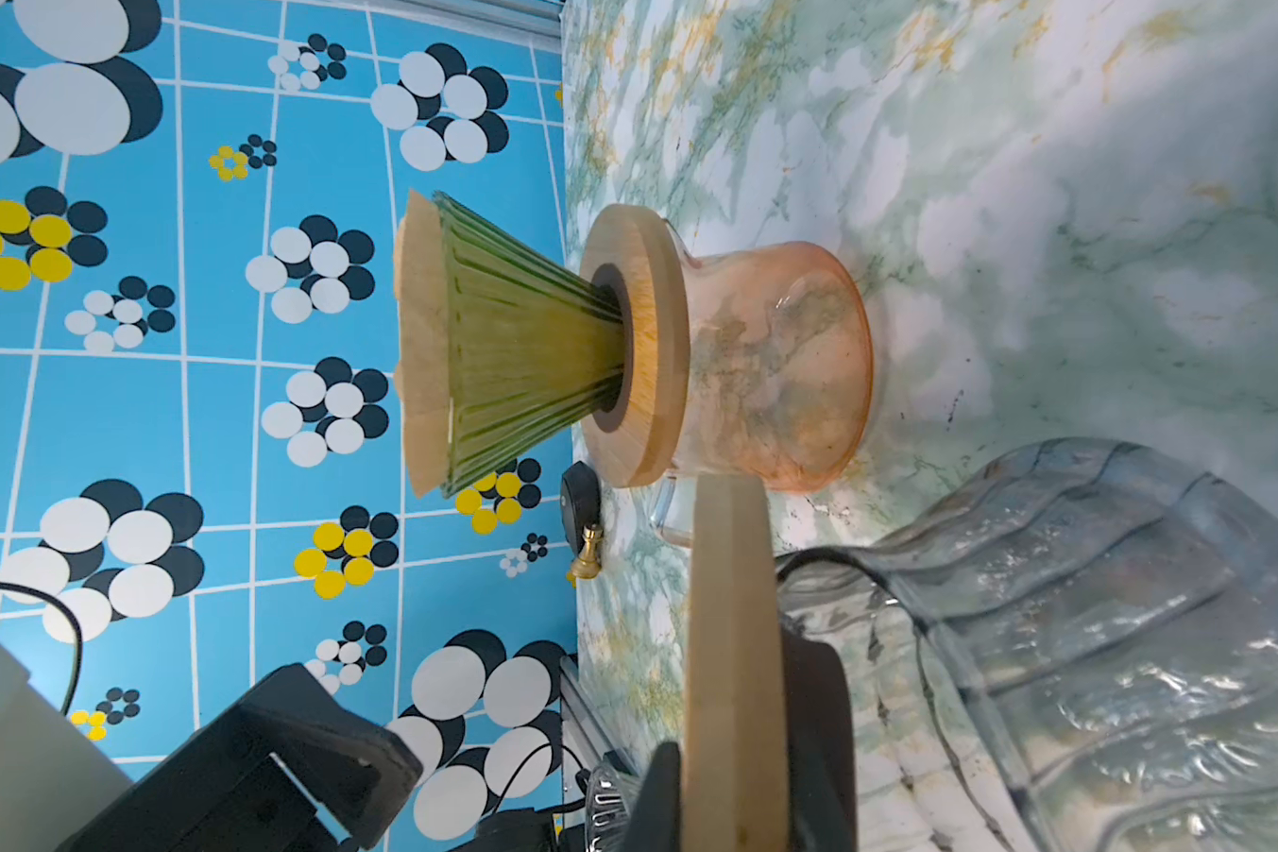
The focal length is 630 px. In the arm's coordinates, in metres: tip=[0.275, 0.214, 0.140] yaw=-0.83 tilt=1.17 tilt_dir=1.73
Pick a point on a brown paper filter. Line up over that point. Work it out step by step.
Brown paper filter: at (417, 341)
Where the gripper would land: (1194, 645)
Gap right in the image: about -0.104 m
Gap up in the image: about 0.073 m
Image right, in the arm's axes = (cos(yaw), sin(yaw)) = (cos(-0.83), sin(-0.83)) = (0.675, -0.738)
Image up, in the arm's axes = (-sin(yaw), cos(yaw)) = (0.738, 0.675)
Move = gap right * image right + gap up * image up = -0.104 * (0.675, -0.738) + 0.073 * (0.738, 0.675) = (-0.016, 0.126) m
Goal = tip + move = (0.275, 0.214) + (-0.016, 0.126) = (0.259, 0.340) m
Distance to move = sqrt((-0.016)^2 + 0.126^2) = 0.127 m
Lined up already (within 0.02 m)? 0.127 >= 0.02, so no
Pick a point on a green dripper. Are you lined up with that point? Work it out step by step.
Green dripper: at (520, 353)
Where the gripper would land: (1194, 645)
Gap right in the image: about -0.111 m
Gap up in the image: about 0.073 m
Image right, in the arm's axes = (cos(yaw), sin(yaw)) = (cos(-0.83), sin(-0.83)) = (0.675, -0.738)
Image up, in the arm's axes = (-sin(yaw), cos(yaw)) = (0.738, 0.675)
Move = gap right * image right + gap up * image up = -0.111 * (0.675, -0.738) + 0.073 * (0.738, 0.675) = (-0.021, 0.131) m
Goal = tip + move = (0.275, 0.214) + (-0.021, 0.131) = (0.254, 0.345) m
Distance to move = sqrt((-0.021)^2 + 0.131^2) = 0.133 m
Lined up (within 0.02 m)? 0.133 >= 0.02, so no
